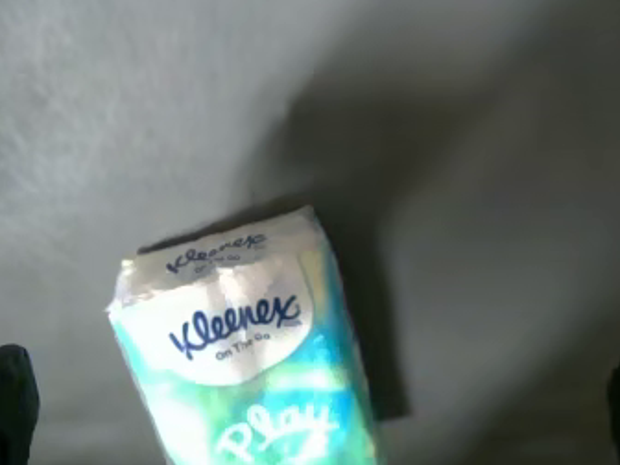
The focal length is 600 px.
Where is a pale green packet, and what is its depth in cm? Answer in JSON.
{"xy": [229, 320], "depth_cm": 13.1}
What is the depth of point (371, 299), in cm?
16.5
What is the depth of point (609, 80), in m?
0.151
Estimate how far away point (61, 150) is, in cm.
14.9
